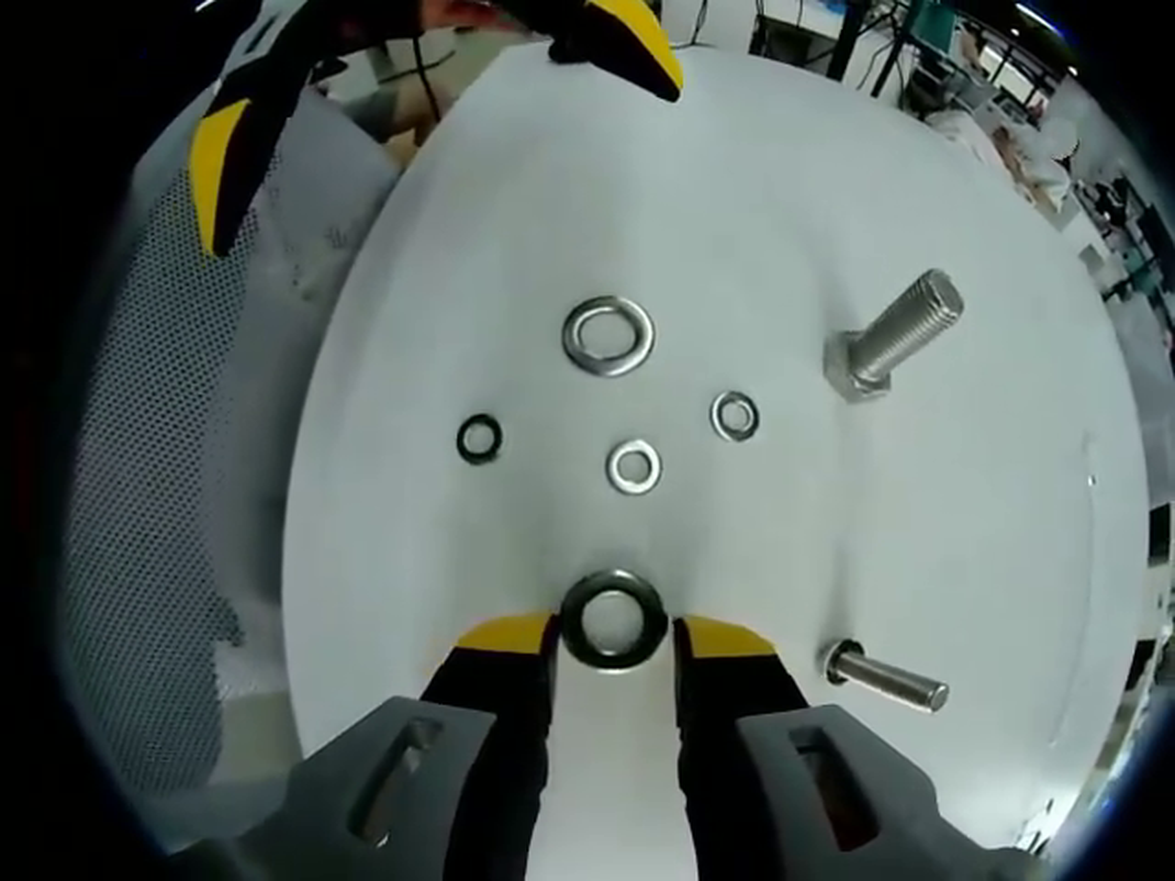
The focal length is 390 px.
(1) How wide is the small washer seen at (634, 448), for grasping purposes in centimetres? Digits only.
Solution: 1.9
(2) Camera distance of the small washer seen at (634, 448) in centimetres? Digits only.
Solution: 13.5
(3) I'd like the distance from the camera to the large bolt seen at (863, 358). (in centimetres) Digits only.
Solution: 12.1
